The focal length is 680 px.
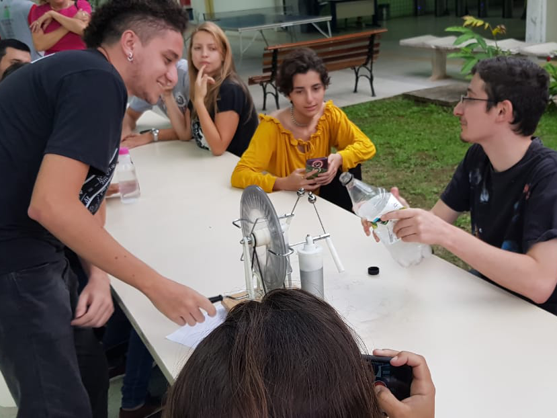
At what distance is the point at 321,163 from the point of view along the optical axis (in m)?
2.80

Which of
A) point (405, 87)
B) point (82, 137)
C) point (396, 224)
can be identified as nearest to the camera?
point (82, 137)

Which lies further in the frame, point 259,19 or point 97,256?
point 259,19

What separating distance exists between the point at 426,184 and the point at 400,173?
1.21 feet

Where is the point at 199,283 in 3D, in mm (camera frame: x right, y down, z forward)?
(-234, 222, 2060)

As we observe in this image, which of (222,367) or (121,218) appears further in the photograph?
(121,218)

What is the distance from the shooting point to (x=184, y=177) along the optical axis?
3171 mm

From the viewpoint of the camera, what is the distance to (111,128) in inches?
61.6

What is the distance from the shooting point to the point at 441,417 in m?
1.32

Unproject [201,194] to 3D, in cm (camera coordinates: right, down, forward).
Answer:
(-32, -6, 290)

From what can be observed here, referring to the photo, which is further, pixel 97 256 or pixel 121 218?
pixel 121 218

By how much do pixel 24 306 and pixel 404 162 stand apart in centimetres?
431

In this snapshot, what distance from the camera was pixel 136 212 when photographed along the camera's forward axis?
9.06 ft

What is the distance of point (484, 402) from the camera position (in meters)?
1.36

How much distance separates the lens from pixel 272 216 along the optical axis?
1603 mm

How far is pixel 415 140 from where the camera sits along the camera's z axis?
6.27 metres

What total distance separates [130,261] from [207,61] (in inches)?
82.0

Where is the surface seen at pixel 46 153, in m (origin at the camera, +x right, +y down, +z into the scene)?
(-0.50, -0.12, 1.52)

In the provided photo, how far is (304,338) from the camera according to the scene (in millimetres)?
823

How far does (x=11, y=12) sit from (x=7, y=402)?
356 centimetres

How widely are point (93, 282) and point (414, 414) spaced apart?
1.20 meters

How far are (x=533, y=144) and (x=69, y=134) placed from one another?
127 centimetres

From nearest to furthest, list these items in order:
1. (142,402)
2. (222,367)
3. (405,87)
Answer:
(222,367)
(142,402)
(405,87)
